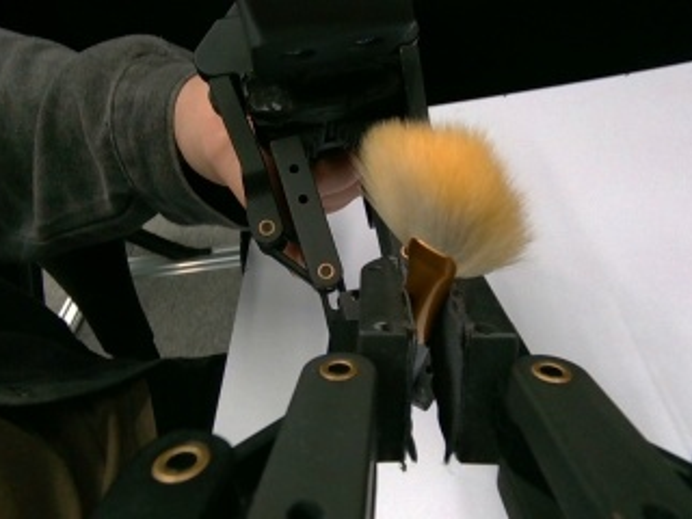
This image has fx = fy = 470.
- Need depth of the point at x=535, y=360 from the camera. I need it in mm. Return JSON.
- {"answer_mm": 73}
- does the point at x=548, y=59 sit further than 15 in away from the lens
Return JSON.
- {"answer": true}
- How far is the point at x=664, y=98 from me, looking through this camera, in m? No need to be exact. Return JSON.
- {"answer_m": 0.43}
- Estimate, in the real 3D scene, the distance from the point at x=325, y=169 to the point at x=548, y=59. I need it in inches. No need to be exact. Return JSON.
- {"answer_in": 21}
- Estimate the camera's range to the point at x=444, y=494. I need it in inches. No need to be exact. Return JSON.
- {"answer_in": 9}
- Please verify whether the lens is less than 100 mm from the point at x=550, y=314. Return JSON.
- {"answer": false}
